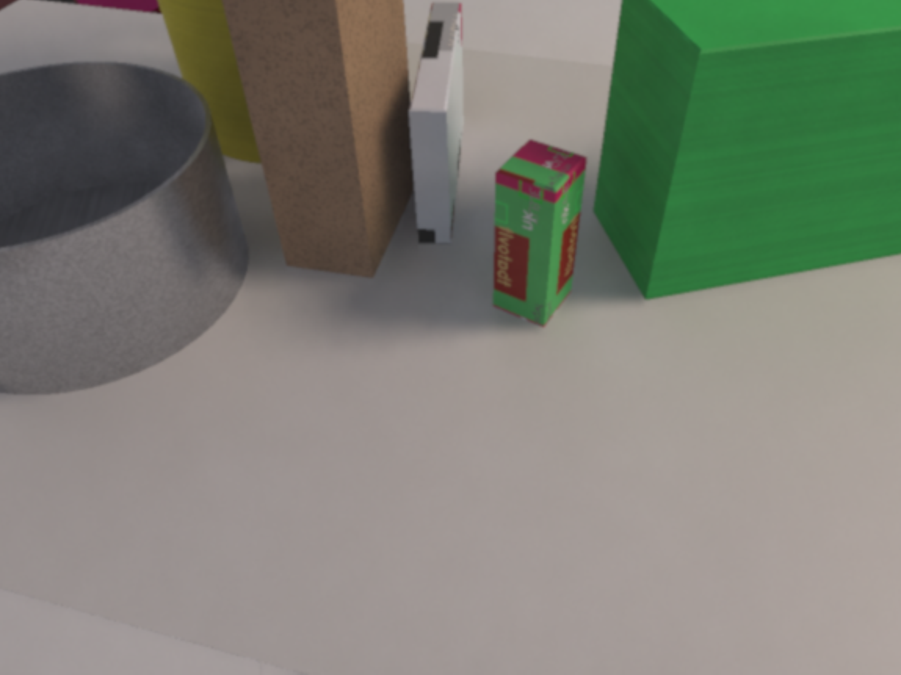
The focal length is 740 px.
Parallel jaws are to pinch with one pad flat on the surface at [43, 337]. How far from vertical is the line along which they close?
90 degrees
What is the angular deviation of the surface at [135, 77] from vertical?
0 degrees
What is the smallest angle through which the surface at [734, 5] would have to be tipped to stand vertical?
90 degrees
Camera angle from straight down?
43 degrees
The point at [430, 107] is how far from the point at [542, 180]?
56 millimetres
